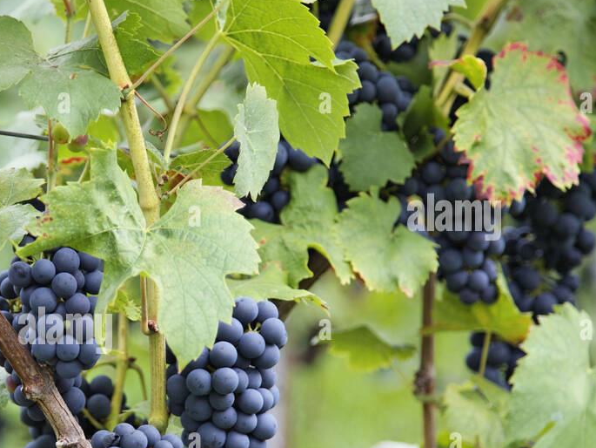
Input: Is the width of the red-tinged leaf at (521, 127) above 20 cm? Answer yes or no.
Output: No
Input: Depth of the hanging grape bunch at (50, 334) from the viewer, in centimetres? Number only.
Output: 82.5
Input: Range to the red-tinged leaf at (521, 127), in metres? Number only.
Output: 0.991
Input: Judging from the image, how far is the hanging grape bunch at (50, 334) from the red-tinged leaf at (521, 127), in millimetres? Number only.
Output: 360
